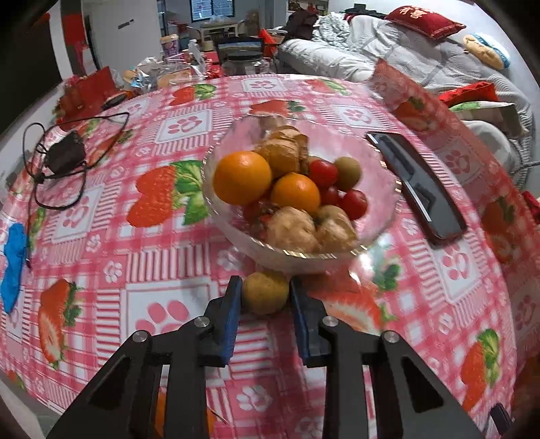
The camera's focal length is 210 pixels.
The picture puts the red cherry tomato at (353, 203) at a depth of 13 cm.
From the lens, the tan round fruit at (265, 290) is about 10 cm away.
